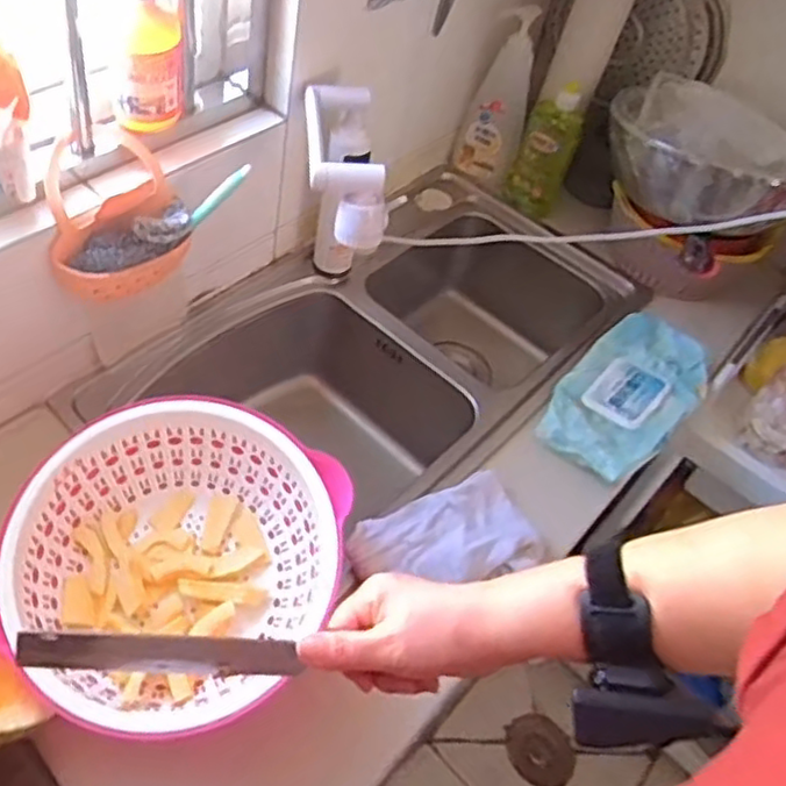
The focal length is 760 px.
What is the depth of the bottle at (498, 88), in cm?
115.6
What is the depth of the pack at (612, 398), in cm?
92.1
